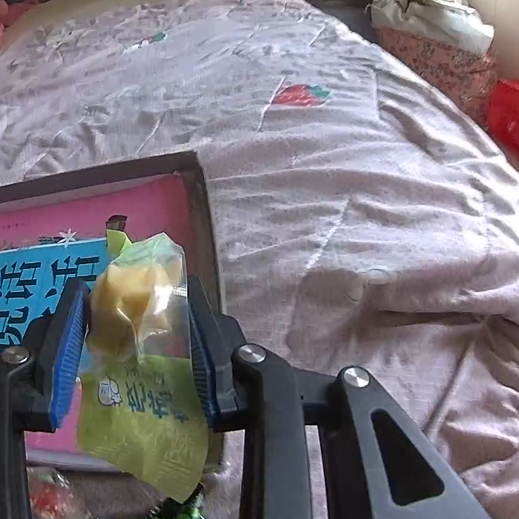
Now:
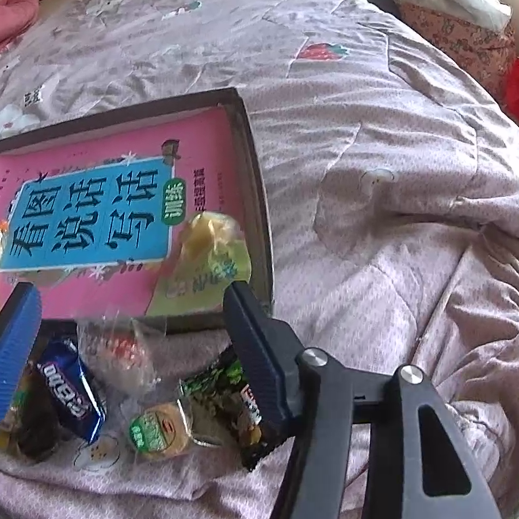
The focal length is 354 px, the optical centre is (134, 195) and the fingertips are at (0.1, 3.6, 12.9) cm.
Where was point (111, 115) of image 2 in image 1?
[51, 181]
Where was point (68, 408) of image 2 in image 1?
out of view
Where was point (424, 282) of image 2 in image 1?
[416, 400]
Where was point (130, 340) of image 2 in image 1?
[54, 490]
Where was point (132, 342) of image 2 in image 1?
[55, 492]
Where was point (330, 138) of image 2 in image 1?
[311, 217]
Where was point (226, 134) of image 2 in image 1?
[182, 211]
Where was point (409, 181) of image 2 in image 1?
[408, 279]
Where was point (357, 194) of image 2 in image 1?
[343, 297]
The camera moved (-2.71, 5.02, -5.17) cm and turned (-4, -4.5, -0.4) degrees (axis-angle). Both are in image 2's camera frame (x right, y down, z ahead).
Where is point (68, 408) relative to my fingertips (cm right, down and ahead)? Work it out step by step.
In image 1: out of view, so can't triangulate
Estimated depth ≈ 16.2 cm
Right of the camera ≈ -3.5 cm
Down from the camera ≈ 11.3 cm
From the fingertips = (right, down, depth) - fingertips = (-3.5, 11.3, 16.2) - (0.1, 3.6, 12.9) = (-3.6, 7.7, 3.3) cm
Would the fingertips close on that exact spot? no
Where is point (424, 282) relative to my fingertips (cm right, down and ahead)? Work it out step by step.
In image 1: (416, 400)
Lens distortion: too large to triangulate
Estimated depth ≈ 17.1 cm
Right of the camera ≈ 19.3 cm
Down from the camera ≈ 5.7 cm
From the fingertips = (right, down, depth) - fingertips = (19.3, 5.7, 17.1) - (0.1, 3.6, 12.9) = (19.2, 2.1, 4.2) cm
Would the fingertips close on that exact spot? no
